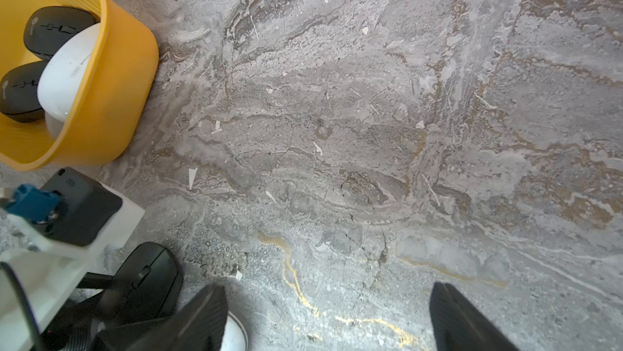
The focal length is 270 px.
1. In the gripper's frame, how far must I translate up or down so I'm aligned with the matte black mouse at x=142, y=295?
4.4 inches down
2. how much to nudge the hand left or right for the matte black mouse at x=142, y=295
6.0 inches to the left
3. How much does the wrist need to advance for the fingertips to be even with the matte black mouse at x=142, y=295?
About 3.2 inches
